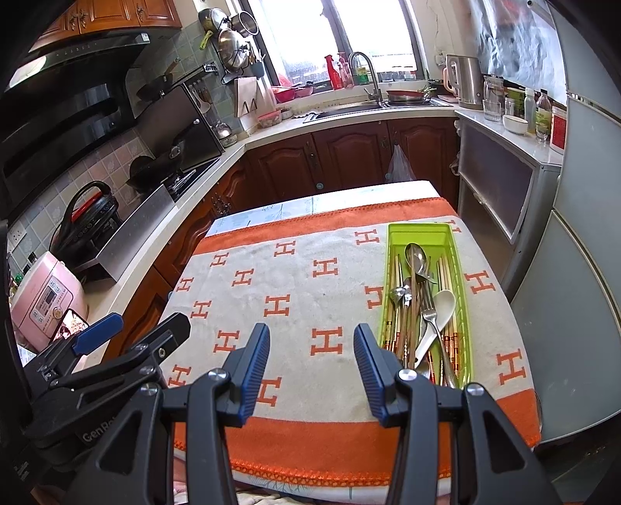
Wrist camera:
What is the direct line distance between the green tray near (420,232) and the white spoon near (443,305)?
A) 3.4 inches
B) 6.1 inches
C) 10.8 inches
B
Range to the utensils near (420,306)?
A) 64.6 inches
B) 21.1 inches
C) 36.9 inches
D) 12.1 inches
D
The surface at (137,159) — depth?
A) 177.7 inches
B) 36.4 inches
C) 61.8 inches
D) 104.8 inches
B
what is distance between the metal spoon near (416,255) and the utensils near (420,306)
A) 4.0 inches
B) 6.2 inches
C) 2.6 inches
D) 9.6 inches
A
How far from the camera would you say the surface at (507,296) is?
A) 7.1 inches
B) 54.3 inches
C) 27.6 inches
D) 14.0 inches
C
Which has the larger depth value, the white spoon near (443,305) or the green tray near (420,232)?
A) the white spoon
B) the green tray
B
Distance of the metal spoon near (416,255) from the lens?
A) 14.6 inches
B) 8.2 inches
C) 4.6 inches
D) 26.2 inches
A
Compare the depth of the surface at (436,141) and the cloth near (294,310). Which is farther?
A) the cloth near (294,310)
B) the surface at (436,141)
B
